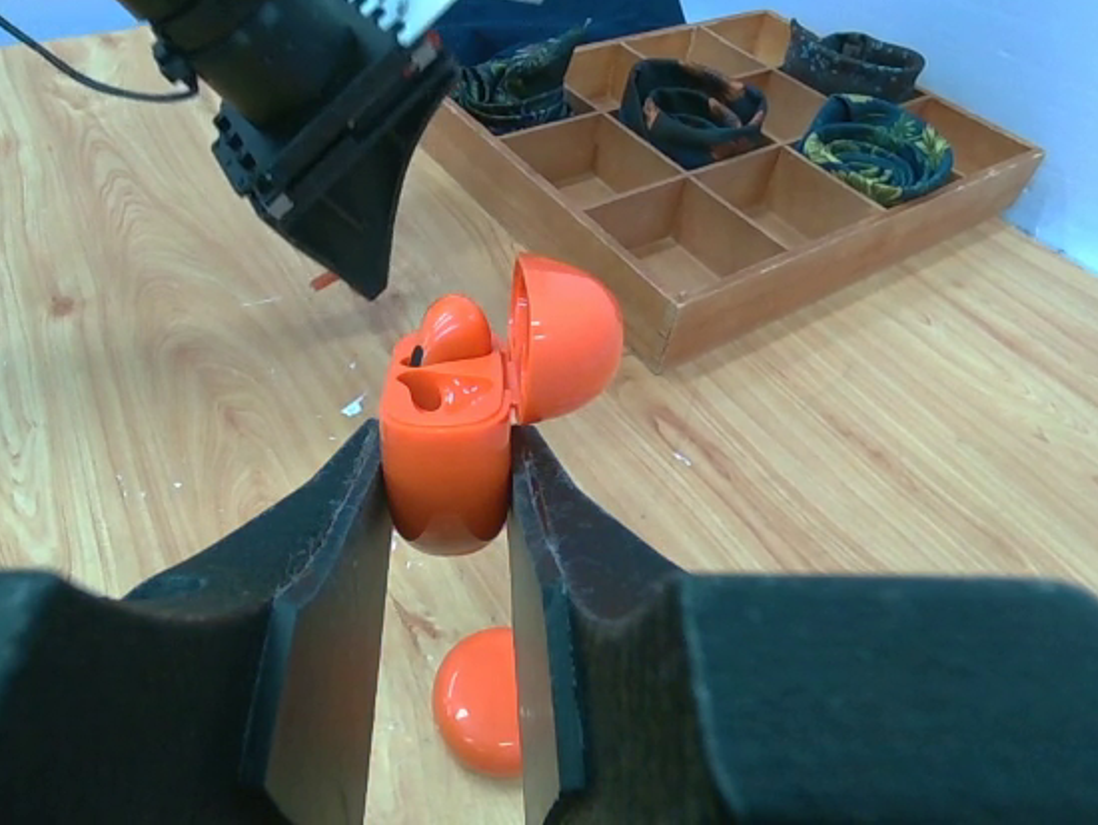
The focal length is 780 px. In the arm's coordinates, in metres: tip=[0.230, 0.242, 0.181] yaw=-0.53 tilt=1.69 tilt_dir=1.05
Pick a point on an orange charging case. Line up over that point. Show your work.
Orange charging case: pixel (454, 404)
Where the gripper would land: (451, 442)
Offset right in the image ≈ -0.001 m
Offset up in the image ≈ -0.016 m (measured parallel to the ground, though from here the point appears above the landing spot)
Image right, in the arm's axes = (cos(yaw), sin(yaw)) = (cos(-0.53), sin(-0.53)) = (0.863, -0.506)
Image up, in the arm's axes = (-sin(yaw), cos(yaw)) = (0.506, 0.863)
Move = offset right × image right + offset up × image up = -0.001 × (0.863, -0.506) + (-0.016) × (0.506, 0.863) = (-0.009, -0.013) m
New position = tip + move = (0.230, 0.242) + (-0.009, -0.013) = (0.221, 0.229) m
Distance to move = √((-0.009)² + (-0.013)²) = 0.016 m
Lined up already (within 0.02 m)? 0.016 < 0.02, so yes
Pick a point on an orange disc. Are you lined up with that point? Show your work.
Orange disc: pixel (476, 686)
Where the gripper would land: (451, 442)
Offset right in the image ≈ 0.019 m
Offset up in the image ≈ 0.018 m (measured parallel to the ground, though from here the point appears below the landing spot)
Image right, in the arm's axes = (cos(yaw), sin(yaw)) = (cos(-0.53), sin(-0.53)) = (0.863, -0.506)
Image up, in the arm's axes = (-sin(yaw), cos(yaw)) = (0.506, 0.863)
Move = offset right × image right + offset up × image up = 0.019 × (0.863, -0.506) + 0.018 × (0.506, 0.863) = (0.026, 0.006) m
New position = tip + move = (0.230, 0.242) + (0.026, 0.006) = (0.256, 0.248) m
Distance to move = √(0.026² + 0.006²) = 0.027 m
Lined up (within 0.02 m)? 0.027 ≥ 0.02, so no
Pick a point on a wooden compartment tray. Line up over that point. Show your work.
Wooden compartment tray: pixel (705, 254)
Where the gripper would land: (451, 442)
Offset right in the image ≈ 0.157 m
Offset up in the image ≈ 0.286 m
Image right, in the arm's axes = (cos(yaw), sin(yaw)) = (cos(-0.53), sin(-0.53)) = (0.863, -0.506)
Image up, in the arm's axes = (-sin(yaw), cos(yaw)) = (0.506, 0.863)
Move = offset right × image right + offset up × image up = 0.157 × (0.863, -0.506) + 0.286 × (0.506, 0.863) = (0.280, 0.167) m
New position = tip + move = (0.230, 0.242) + (0.280, 0.167) = (0.510, 0.409) m
Distance to move = √(0.280² + 0.167²) = 0.326 m
Lined up already (within 0.02 m)? 0.326 ≥ 0.02, so no
